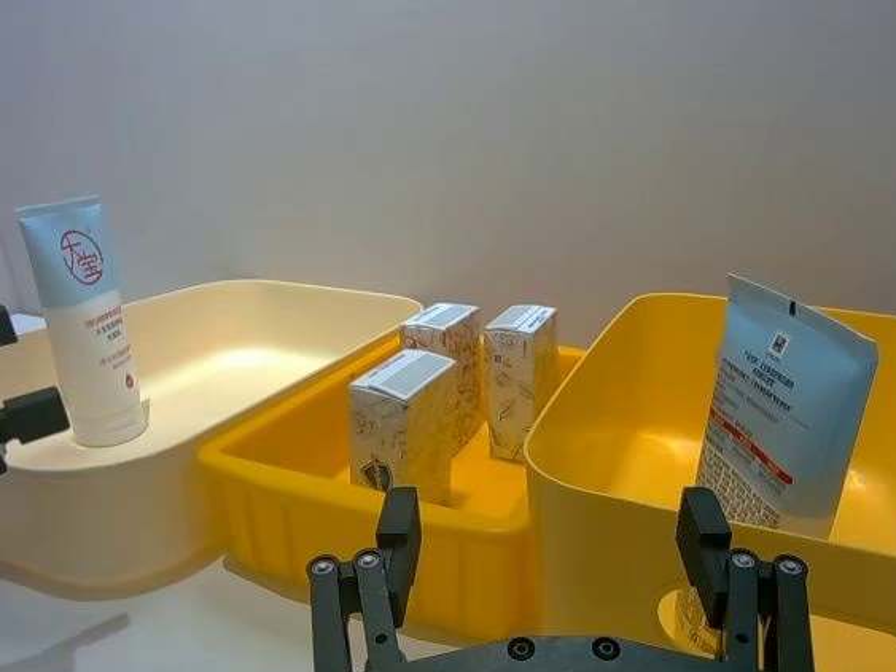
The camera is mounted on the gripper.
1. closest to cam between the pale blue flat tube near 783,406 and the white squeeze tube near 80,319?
That would be the pale blue flat tube.
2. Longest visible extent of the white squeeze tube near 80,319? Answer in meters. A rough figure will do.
0.18 meters, roughly.
